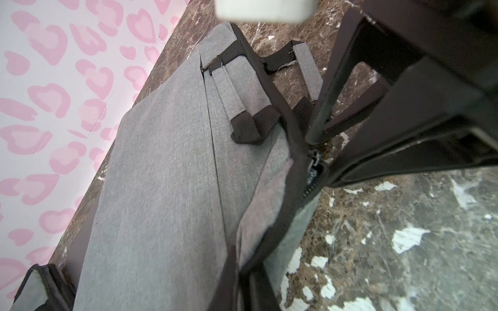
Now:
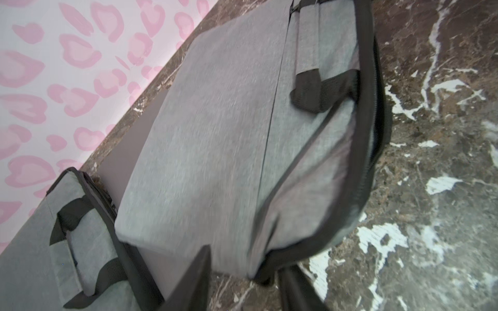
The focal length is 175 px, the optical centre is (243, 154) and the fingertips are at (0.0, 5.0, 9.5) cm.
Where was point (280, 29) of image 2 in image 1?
[197, 85]
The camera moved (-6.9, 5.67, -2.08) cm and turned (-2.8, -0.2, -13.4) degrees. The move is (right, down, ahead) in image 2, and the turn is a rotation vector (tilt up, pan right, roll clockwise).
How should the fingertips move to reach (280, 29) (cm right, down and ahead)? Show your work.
In image 1: (197, 85)
Lens distortion: small
Without the rotation = (197, 85) rotated by (2.8, 0.2, 13.4) degrees = (215, 66)
Shift in x = 215 - 280 = -65 px
Pixels from centre = 215 - 243 = -28 px
Depth = (focal length · move right - pixels from centre · move ahead) / shift = (175 · (-6.9) - (-28) · (-2.08)) / (-65) = (-1207.5 - 58.24) / (-65) = -1265.74 / (-65) = 19.5 cm
Right of the camera ≈ 4.1 cm
Down from the camera ≈ -13.2 cm
Offset = (right, down, depth) - fingertips = (4.1, -13.2, 19.5) - (0.0, 5.0, 9.5) = (4.1, -18.2, 10.0) cm
Between the fingers? no
